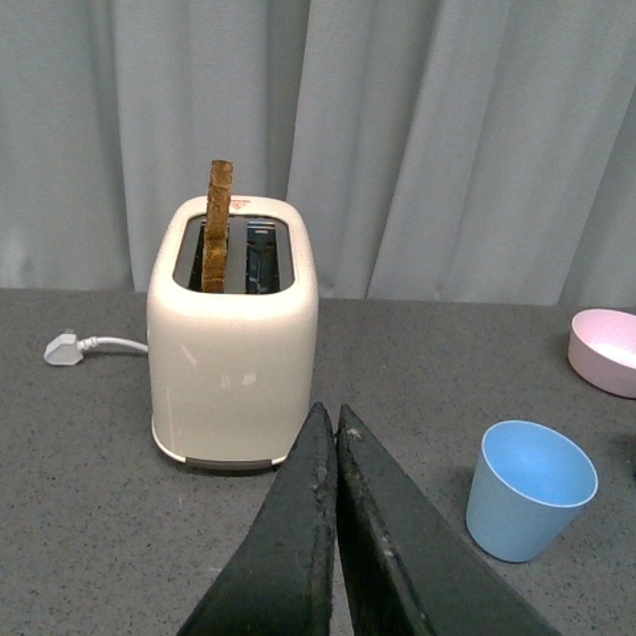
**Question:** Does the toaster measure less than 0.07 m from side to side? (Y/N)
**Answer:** N

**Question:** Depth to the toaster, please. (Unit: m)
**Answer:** roughly 0.369 m

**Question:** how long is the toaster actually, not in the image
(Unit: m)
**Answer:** roughly 0.252 m

